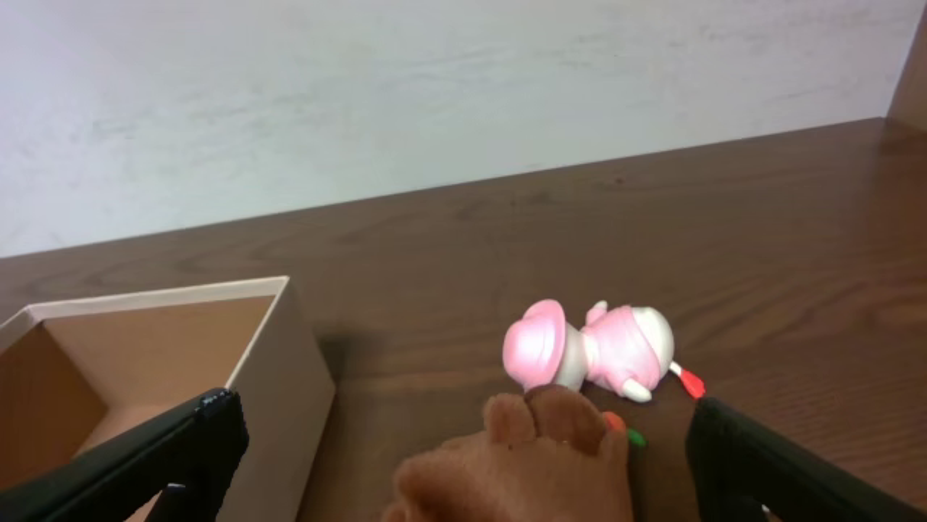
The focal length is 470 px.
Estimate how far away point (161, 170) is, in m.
0.588
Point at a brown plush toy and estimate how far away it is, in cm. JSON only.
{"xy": [532, 470], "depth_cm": 18.3}
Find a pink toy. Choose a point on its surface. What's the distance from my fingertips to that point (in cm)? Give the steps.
Where the fingertips would meet: pixel (458, 432), depth ~ 9.5 cm
Pink toy: pixel (616, 354), depth ~ 28.9 cm
Ahead = object depth - fingertip depth = 28.9 - 9.5 = 19.4 cm
Right of the fingertips ~ 9.7 cm
Down from the fingertips ~ 2.4 cm
Total distance = sqrt(ahead**2 + right**2 + down**2) = sqrt(19.4**2 + 9.7**2 + 2.4**2) = 21.8 cm
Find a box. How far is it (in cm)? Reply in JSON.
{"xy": [107, 357], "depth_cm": 33.0}
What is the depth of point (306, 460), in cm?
28.5
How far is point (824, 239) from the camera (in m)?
0.407
